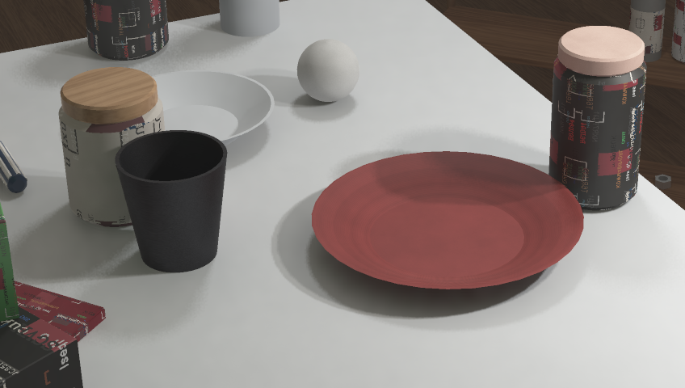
Operator: Which is farther away in this picture, the ball at pixel (328,70) or the jar at pixel (598,115)?
Robot: ball
Operator: closest to cam between the point at (409,62) and the plate at pixel (447,220)?
Robot: plate at pixel (447,220)
Operator: How far is it from the jar at pixel (598,115) over to the plate at pixel (447,220)? [cm] Just the number.
Robot: 14
Operator: In this image, is the point at (580,234) over 300 cm away from the camera?
Robot: no
